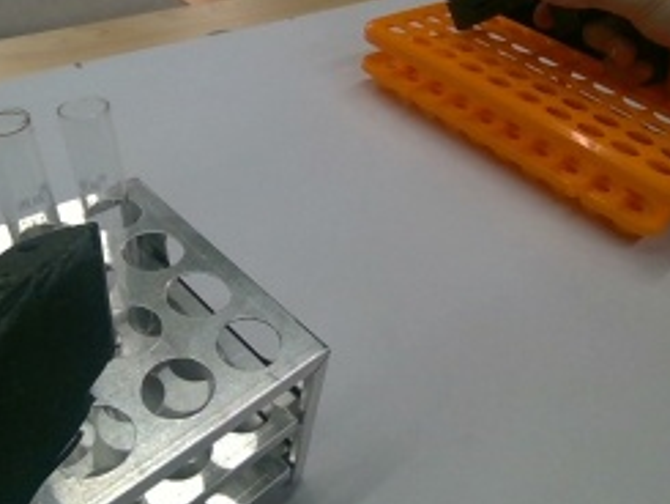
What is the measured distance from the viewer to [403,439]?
0.774 feet

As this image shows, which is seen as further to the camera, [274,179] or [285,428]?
[274,179]

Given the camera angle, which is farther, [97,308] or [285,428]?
[285,428]

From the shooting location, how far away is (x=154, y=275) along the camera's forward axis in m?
0.179

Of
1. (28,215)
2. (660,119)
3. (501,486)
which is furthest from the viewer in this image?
(660,119)

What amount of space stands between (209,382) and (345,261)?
0.155m

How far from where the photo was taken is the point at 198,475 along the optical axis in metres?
0.165

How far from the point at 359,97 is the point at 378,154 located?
75 mm

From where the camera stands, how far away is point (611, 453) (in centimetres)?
24.5

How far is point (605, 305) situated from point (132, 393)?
0.252m

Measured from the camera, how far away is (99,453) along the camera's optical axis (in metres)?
0.139

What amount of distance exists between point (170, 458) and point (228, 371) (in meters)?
0.027

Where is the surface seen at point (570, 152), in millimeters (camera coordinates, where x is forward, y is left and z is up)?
(347, -139, 59)

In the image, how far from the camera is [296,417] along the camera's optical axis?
187mm

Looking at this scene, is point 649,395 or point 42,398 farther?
point 649,395

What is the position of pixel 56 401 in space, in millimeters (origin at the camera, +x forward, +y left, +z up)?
(75, 35, -19)

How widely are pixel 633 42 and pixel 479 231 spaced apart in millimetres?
170

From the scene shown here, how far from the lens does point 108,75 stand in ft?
1.331

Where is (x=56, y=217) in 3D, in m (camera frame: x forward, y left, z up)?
(0.182, 0.086, 0.011)

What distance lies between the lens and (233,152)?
362mm

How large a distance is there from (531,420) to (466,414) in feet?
0.094

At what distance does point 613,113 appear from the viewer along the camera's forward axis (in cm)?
37.0

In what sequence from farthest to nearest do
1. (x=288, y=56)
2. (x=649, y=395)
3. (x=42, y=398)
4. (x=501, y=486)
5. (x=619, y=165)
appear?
(x=288, y=56)
(x=619, y=165)
(x=649, y=395)
(x=501, y=486)
(x=42, y=398)
